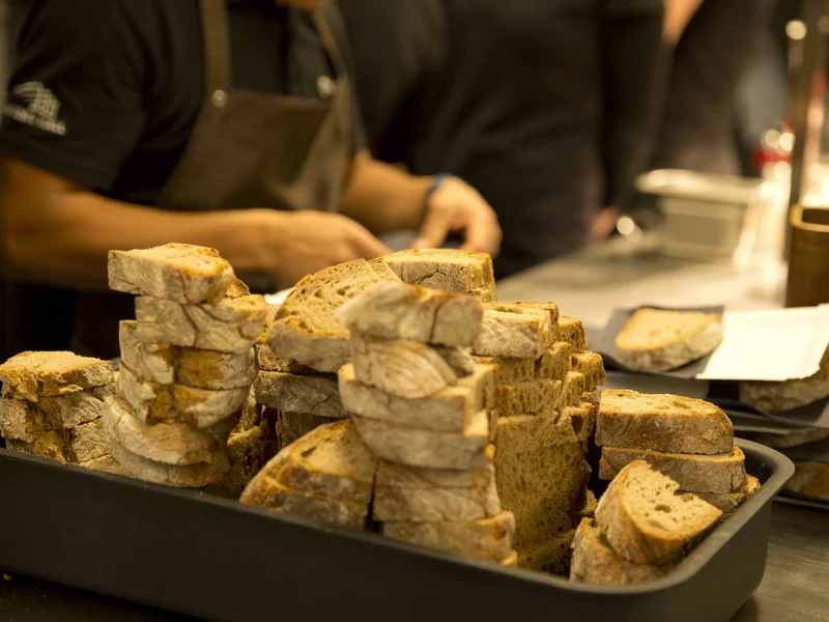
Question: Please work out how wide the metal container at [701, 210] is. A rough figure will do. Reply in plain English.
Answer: Roughly 6 in.

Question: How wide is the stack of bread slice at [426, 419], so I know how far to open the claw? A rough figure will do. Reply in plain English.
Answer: Something like 4 in.

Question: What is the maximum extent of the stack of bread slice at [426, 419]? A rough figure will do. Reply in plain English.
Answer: I'd put the stack of bread slice at [426, 419] at 7 in.

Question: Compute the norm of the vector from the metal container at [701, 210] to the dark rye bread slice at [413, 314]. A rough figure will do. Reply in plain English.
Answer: Around 53 in.

